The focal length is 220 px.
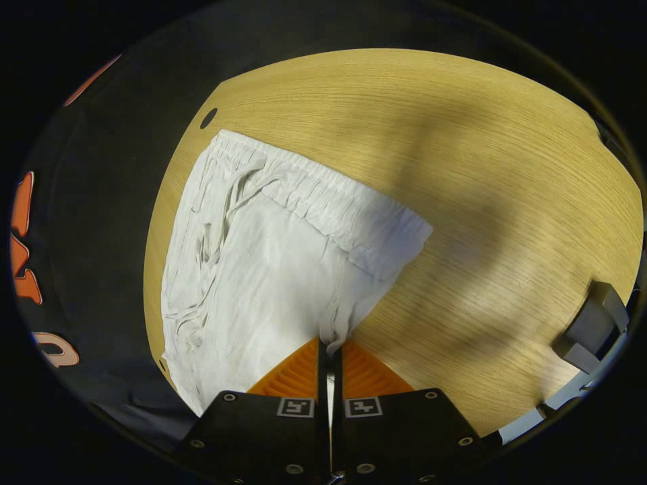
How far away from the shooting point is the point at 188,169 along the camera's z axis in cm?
32.9

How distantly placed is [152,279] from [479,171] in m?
0.63

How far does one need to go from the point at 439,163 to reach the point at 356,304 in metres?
0.12

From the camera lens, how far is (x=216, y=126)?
30.0 centimetres

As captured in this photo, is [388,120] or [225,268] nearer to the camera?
[388,120]

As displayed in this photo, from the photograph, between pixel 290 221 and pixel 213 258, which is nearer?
pixel 290 221

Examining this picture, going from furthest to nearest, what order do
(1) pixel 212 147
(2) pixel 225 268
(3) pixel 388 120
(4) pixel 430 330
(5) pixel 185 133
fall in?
(5) pixel 185 133, (1) pixel 212 147, (2) pixel 225 268, (3) pixel 388 120, (4) pixel 430 330

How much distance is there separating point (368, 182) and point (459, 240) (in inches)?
2.94

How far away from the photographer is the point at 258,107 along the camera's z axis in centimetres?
23.6

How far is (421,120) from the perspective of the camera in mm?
125

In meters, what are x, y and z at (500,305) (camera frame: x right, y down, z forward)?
(0.103, 0.041, 0.089)

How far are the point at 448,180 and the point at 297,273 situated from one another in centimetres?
12.9

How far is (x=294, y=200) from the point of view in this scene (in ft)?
0.55

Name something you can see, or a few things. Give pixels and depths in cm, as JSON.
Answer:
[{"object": "wooden worktop", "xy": [500, 168], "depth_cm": 9.5}, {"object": "elastic waistband", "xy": [325, 195], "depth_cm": 15.6}]

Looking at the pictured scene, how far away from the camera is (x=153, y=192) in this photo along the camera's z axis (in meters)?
0.42

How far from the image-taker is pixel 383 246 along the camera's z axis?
13.0cm

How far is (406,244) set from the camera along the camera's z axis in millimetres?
124

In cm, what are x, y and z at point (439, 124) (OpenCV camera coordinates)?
(8.3, -9.8, 11.8)
